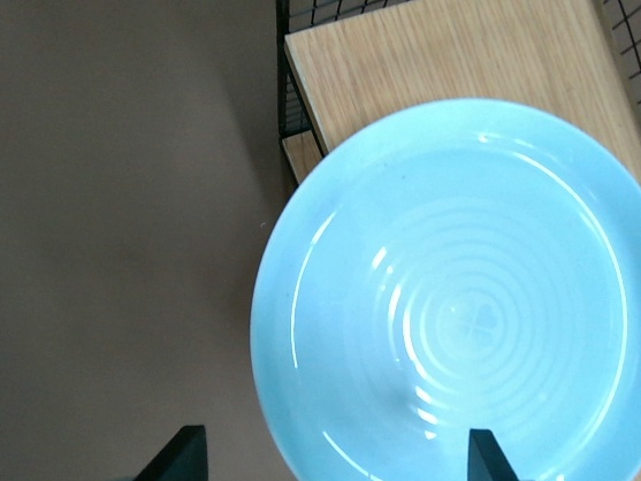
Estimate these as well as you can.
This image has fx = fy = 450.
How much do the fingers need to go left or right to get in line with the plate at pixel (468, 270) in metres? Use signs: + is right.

0.051

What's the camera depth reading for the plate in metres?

0.181

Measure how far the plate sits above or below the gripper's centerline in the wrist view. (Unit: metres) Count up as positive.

0.060

